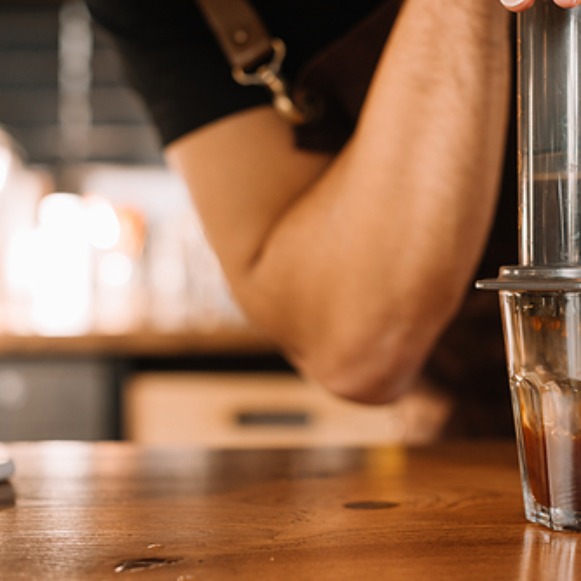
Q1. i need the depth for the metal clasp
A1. 77.2 cm.

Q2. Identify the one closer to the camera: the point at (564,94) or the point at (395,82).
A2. The point at (564,94).

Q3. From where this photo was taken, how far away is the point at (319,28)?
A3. 84.2 cm.

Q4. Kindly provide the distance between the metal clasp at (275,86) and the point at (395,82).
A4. 9.7 cm.

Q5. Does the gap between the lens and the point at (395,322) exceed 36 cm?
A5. Yes.

